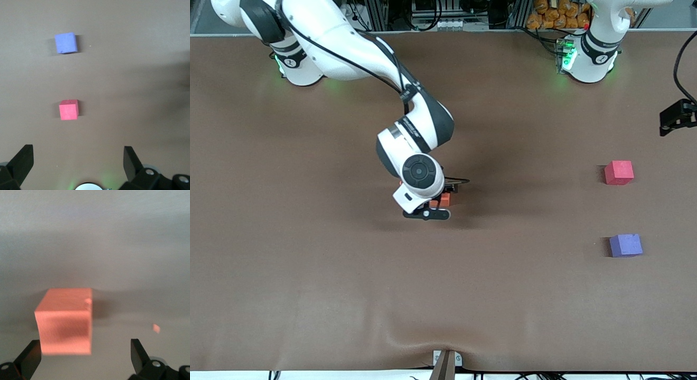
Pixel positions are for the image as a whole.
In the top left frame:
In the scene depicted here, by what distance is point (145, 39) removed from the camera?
1.812ft

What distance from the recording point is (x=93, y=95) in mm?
601

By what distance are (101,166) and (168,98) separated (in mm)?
404

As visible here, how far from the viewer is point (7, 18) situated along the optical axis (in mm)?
530

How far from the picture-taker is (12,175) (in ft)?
0.36

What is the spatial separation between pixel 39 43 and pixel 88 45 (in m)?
0.18

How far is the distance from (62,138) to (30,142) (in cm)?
14.4

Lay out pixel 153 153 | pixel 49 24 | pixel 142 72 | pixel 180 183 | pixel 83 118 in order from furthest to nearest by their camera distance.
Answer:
1. pixel 153 153
2. pixel 83 118
3. pixel 142 72
4. pixel 49 24
5. pixel 180 183

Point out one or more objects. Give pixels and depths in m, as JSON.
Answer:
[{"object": "red-pink cube", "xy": [69, 109], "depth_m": 0.553}, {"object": "purple cube", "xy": [66, 43], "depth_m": 0.497}]

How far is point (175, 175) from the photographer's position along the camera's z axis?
0.340 feet

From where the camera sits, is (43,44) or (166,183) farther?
(43,44)

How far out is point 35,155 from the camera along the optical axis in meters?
0.67

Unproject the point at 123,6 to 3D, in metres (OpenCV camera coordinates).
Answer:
(0.097, -0.302, 0.525)

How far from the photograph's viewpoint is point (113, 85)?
23.31 inches

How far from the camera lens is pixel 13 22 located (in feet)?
1.75

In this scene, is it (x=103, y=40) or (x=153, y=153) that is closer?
(x=103, y=40)

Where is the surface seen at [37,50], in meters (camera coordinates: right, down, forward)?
(-0.213, -0.164, 0.558)

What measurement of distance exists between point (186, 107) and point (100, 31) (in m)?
0.44
